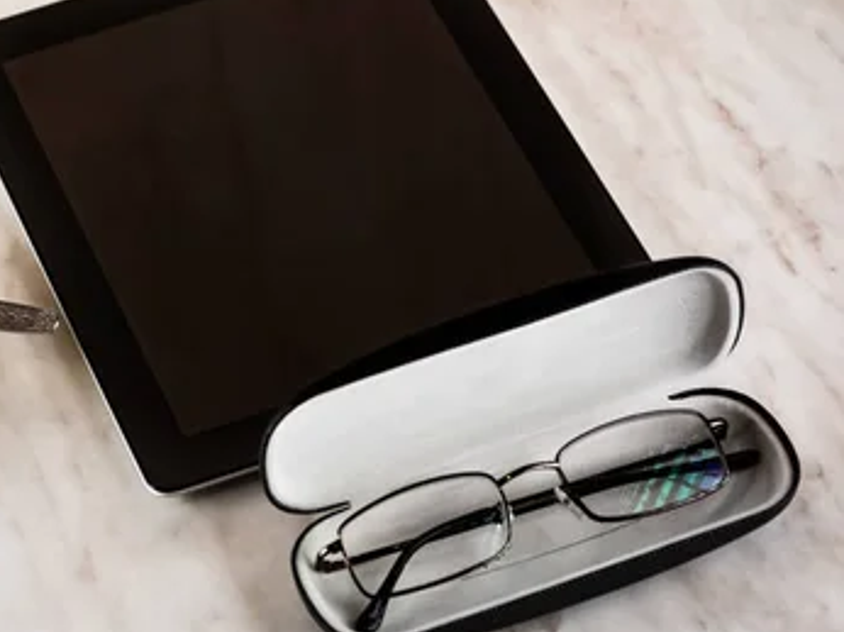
depth of the glasses case at (520, 423)
1: 20 in 2: 32 in
=> 2: 32 in
Can you tell how far the tablet is from the camera?
1: 52 in 2: 34 in 3: 79 in
=> 2: 34 in
Along the viewing direction, how far away is the eyeglasses?
1: 18 in 2: 32 in
=> 2: 32 in
Can you tell how far the spot at (381, 294) is from the camera?
1: 16 in 2: 33 in
=> 2: 33 in
how far is the tablet at (276, 172) from the eyeglasses at (486, 513) in real life
1: 2 in 2: 1 in 3: 6 in 4: 4 in
=> 3: 6 in
Depth to the spot at (720, 518), please.
1: 31 in 2: 63 in 3: 8 in 4: 16 in
=> 1: 31 in
